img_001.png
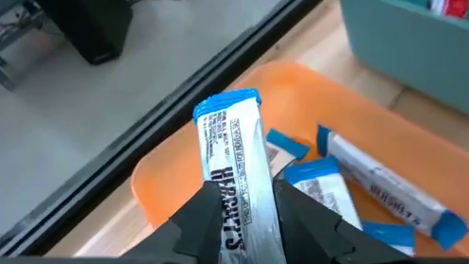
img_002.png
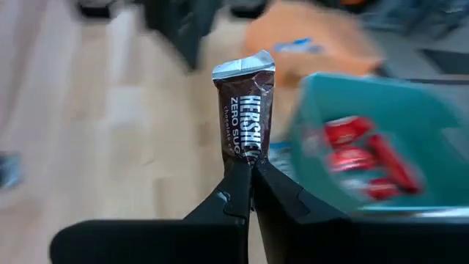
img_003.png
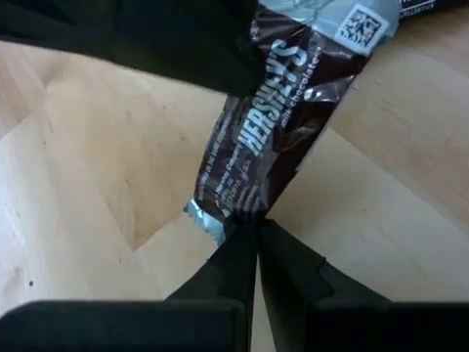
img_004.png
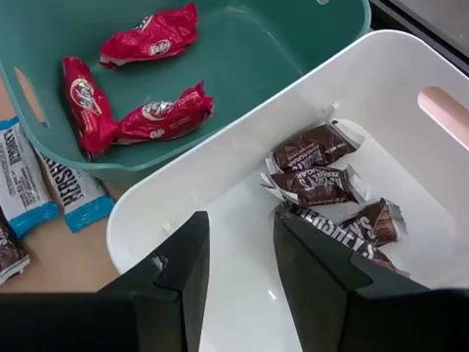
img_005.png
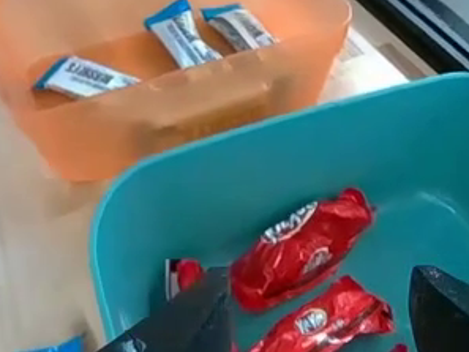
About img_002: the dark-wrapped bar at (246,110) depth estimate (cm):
10
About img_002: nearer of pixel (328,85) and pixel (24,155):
pixel (24,155)
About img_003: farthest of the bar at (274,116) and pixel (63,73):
pixel (63,73)
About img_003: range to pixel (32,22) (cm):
7
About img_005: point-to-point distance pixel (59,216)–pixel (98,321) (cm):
6
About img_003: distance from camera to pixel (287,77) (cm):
8
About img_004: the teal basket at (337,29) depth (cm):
21
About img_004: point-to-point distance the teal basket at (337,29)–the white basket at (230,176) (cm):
12
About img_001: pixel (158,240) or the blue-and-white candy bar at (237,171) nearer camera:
pixel (158,240)
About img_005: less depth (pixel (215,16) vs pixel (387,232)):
pixel (387,232)
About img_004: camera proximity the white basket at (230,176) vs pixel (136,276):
pixel (136,276)
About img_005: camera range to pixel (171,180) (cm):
21
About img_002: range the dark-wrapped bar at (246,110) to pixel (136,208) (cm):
16
